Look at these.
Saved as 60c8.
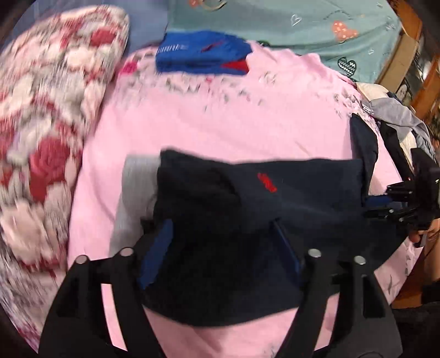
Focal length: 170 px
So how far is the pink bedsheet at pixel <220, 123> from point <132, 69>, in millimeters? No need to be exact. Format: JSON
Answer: {"answer_mm": 263}
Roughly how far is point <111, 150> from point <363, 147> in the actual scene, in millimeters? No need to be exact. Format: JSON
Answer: {"answer_mm": 522}
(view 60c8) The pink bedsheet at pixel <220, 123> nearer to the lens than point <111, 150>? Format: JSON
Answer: {"answer": false}
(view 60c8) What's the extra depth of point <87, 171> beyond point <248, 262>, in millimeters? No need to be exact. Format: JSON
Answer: {"answer_mm": 40}
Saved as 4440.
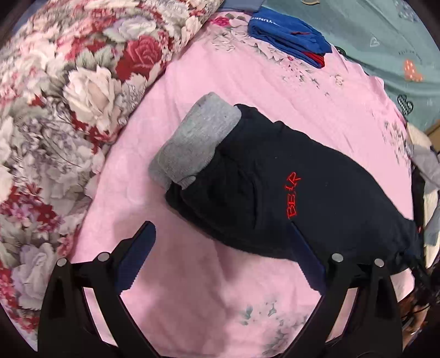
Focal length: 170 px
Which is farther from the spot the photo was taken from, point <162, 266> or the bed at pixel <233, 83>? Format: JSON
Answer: {"answer": "bed at pixel <233, 83>"}
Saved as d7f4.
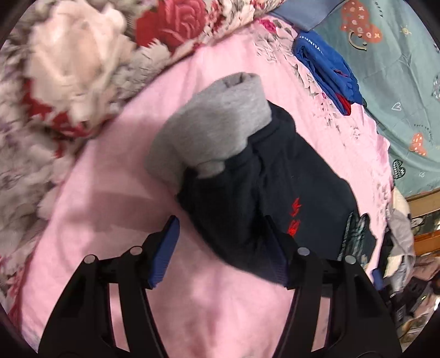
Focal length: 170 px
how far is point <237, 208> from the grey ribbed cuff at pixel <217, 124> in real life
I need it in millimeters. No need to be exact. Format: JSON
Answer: {"answer_mm": 52}
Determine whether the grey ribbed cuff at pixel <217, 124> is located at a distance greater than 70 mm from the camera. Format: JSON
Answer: {"answer": true}
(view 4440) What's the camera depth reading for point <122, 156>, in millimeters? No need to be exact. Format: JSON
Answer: {"answer_mm": 170}
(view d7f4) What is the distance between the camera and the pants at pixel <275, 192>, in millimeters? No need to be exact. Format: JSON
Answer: {"answer_mm": 129}
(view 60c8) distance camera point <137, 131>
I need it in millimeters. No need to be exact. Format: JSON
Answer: {"answer_mm": 230}
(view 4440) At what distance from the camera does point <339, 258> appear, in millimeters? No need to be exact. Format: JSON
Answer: {"answer_mm": 61}
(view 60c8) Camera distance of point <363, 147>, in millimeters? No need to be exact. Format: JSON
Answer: {"answer_mm": 302}
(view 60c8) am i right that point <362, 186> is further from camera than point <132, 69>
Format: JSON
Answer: {"answer": false}
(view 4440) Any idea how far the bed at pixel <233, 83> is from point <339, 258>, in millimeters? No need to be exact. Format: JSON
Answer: {"answer_mm": 266}
